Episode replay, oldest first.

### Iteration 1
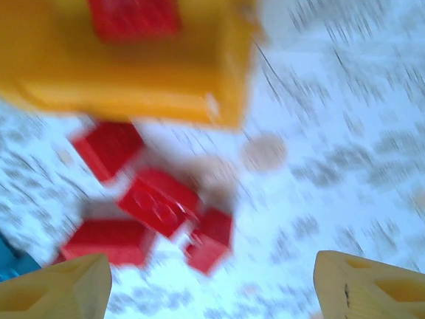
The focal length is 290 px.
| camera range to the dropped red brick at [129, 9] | 13.5 centimetres |
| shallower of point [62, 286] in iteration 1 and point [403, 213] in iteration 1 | point [62, 286] in iteration 1 |

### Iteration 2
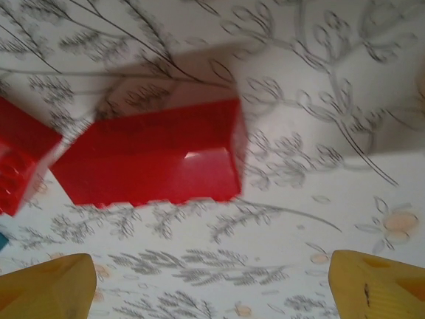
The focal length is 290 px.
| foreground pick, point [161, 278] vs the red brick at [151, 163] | the red brick at [151, 163] |
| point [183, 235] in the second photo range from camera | 15.6 centimetres |
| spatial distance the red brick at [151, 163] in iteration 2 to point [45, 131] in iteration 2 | 6.8 centimetres |
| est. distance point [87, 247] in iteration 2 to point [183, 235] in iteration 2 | 6.8 centimetres |
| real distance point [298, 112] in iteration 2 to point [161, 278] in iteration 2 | 13.9 centimetres |
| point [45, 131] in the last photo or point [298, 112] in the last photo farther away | point [45, 131] in the last photo |
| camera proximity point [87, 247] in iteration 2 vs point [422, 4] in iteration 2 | point [422, 4] in iteration 2 |
